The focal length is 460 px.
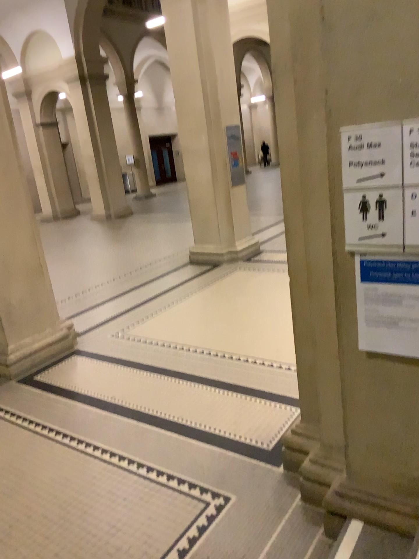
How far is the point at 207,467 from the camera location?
2674 millimetres

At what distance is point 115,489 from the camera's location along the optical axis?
2.59 metres

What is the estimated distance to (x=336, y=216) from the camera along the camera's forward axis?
183 centimetres

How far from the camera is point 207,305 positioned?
16.1 ft

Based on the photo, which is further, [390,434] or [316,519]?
[316,519]

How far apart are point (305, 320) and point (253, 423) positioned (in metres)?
1.23

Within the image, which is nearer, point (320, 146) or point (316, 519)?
point (320, 146)

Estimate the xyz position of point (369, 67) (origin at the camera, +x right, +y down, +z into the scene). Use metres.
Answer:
(0.55, -0.71, 1.59)

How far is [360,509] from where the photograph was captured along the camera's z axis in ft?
6.70

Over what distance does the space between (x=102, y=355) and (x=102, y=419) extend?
1010 mm

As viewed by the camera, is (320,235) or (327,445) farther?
(327,445)

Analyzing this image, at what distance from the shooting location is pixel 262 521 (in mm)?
2271

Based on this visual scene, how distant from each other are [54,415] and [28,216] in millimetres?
1916

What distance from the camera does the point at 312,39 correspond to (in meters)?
1.72

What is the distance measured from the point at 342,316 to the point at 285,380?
1.77 m

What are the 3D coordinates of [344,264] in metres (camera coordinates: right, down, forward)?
(0.55, -0.04, 1.85)

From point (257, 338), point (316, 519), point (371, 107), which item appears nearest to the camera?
point (371, 107)

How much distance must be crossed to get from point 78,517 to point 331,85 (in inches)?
93.7

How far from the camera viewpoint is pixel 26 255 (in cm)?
436

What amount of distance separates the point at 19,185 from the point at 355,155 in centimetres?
351

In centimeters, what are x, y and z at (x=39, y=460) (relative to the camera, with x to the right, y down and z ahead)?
(-106, 117, 288)

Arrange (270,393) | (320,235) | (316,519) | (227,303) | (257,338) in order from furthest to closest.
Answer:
(227,303) → (257,338) → (270,393) → (316,519) → (320,235)

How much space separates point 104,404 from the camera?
3389 millimetres
